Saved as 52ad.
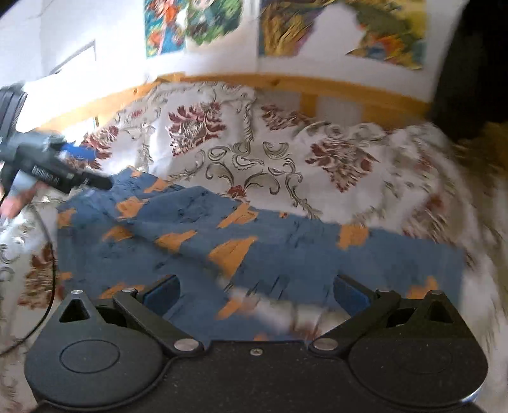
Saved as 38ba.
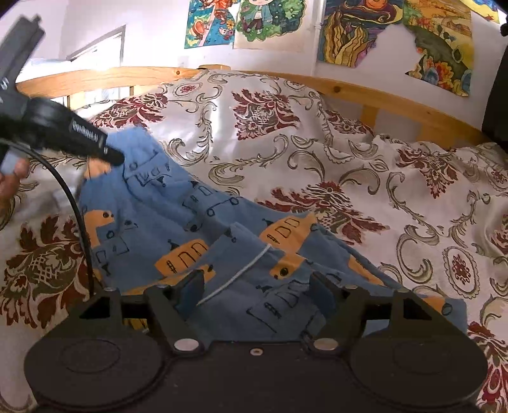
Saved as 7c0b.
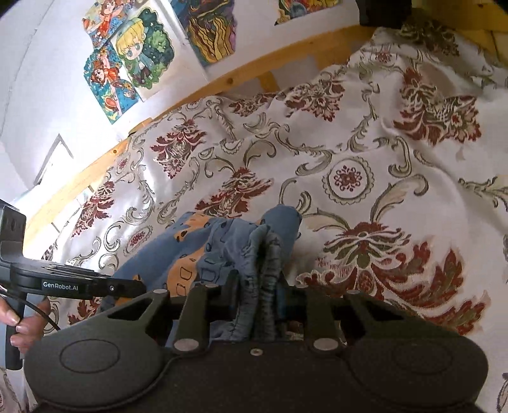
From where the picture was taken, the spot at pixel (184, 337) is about 58 millimeters away.
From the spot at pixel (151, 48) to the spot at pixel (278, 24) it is 483 millimeters.
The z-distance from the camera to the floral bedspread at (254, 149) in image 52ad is 513 millimeters.
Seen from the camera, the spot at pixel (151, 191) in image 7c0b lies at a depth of 525 millimeters.
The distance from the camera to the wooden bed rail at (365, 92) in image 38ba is 570 millimeters.
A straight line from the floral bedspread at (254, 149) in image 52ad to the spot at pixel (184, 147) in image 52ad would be 171 millimeters long.
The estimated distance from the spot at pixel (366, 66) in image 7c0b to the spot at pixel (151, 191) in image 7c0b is 548 millimeters.
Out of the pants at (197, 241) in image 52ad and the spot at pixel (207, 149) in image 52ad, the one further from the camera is the spot at pixel (207, 149) in image 52ad.
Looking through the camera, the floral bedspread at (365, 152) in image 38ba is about 403 millimeters away.
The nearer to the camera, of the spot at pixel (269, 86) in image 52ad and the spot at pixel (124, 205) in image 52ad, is the spot at pixel (124, 205) in image 52ad.
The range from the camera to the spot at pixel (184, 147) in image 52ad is 537 millimeters.
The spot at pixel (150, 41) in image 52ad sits 747 millimeters from the camera.
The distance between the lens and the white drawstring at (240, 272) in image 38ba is 180 millimeters.
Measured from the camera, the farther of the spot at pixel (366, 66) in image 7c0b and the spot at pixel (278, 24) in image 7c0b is the spot at pixel (278, 24) in image 7c0b.
